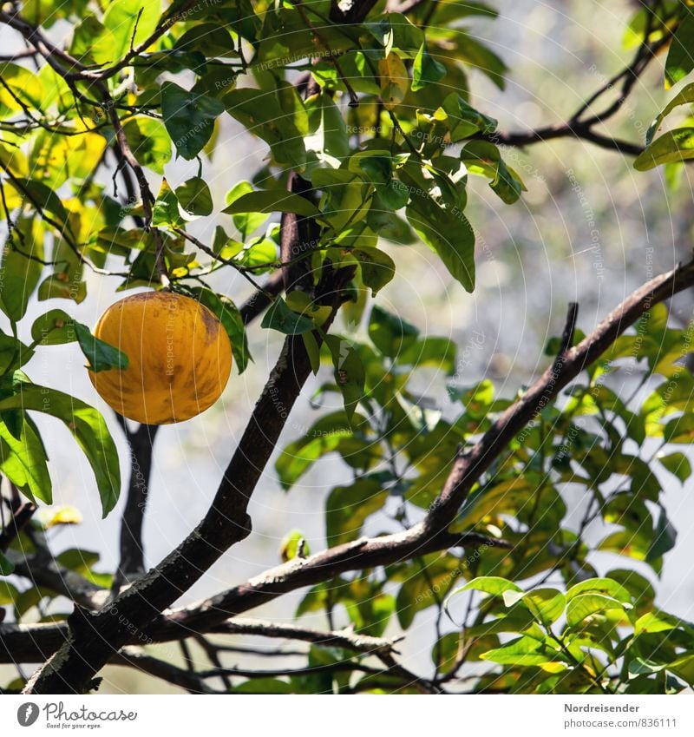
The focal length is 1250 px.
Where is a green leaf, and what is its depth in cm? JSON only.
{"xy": [446, 237], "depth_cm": 79.0}
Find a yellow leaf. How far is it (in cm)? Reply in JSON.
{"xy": [393, 81], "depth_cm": 80.2}
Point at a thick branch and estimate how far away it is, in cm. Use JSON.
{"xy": [199, 543], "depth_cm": 81.6}
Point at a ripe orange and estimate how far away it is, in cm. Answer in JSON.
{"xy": [163, 358], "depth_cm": 74.1}
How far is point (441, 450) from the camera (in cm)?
107.7
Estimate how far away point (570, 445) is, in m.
1.060
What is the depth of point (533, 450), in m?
1.058
